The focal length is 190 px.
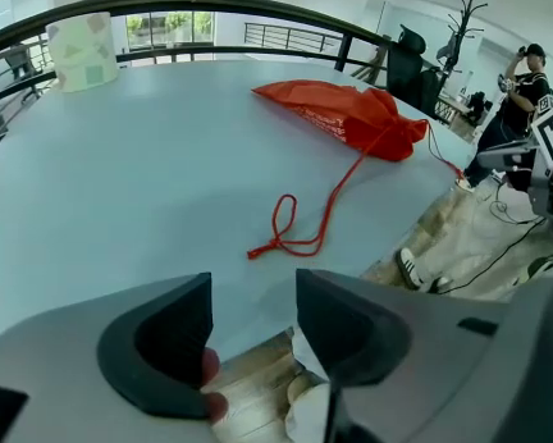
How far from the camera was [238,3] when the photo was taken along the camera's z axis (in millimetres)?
440

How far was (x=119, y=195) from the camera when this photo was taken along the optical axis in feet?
0.476

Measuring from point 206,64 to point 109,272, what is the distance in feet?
2.182

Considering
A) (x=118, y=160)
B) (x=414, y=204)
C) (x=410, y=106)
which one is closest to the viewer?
(x=118, y=160)

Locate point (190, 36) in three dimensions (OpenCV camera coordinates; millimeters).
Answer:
(-2399, -5186, 3553)

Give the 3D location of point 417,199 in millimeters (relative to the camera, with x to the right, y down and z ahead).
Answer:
(184, -21, 226)

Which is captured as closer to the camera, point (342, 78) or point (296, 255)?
point (296, 255)

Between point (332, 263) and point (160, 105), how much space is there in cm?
34.7

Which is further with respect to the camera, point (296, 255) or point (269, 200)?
point (269, 200)

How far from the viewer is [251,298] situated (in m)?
0.127

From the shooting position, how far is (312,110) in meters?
0.237

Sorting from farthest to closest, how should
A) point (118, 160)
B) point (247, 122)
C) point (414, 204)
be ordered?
point (247, 122) → point (414, 204) → point (118, 160)

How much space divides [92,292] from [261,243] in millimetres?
128

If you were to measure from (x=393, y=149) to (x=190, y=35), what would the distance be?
6592 millimetres

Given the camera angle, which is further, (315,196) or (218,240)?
(315,196)

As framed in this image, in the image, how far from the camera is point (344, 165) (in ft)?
0.775

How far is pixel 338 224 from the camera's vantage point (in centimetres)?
17.7

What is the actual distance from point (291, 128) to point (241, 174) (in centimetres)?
13.7

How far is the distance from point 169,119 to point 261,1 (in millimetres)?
785

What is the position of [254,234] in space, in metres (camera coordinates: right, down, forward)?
(-0.018, 0.011, 0.155)

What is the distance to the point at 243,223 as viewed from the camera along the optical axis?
15.9 cm

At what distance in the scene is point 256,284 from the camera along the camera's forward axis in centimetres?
13.3

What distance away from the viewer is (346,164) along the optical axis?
0.238 m
